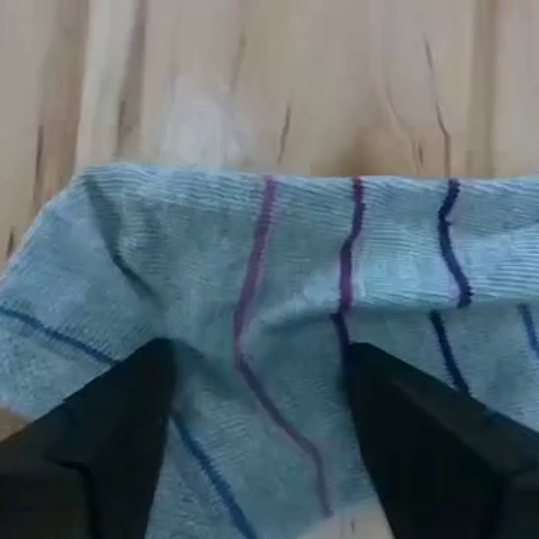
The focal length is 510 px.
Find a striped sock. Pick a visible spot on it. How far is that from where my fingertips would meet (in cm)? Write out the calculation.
Where the fingertips would meet: at (260, 375), depth ≈ 11.0 cm
Striped sock: at (367, 328), depth ≈ 10.7 cm
Forward = object depth - fingertip depth = 10.7 - 11.0 = -0.3 cm
Right of the fingertips ≈ 2.2 cm
Down from the fingertips ≈ -1.0 cm
Straight-line distance = √(forward² + right² + down²) = √((-0.3)² + 2.2² + (-1.0)²) = 2.4 cm
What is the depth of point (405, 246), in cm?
10.5
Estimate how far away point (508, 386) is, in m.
0.11
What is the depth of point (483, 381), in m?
0.11
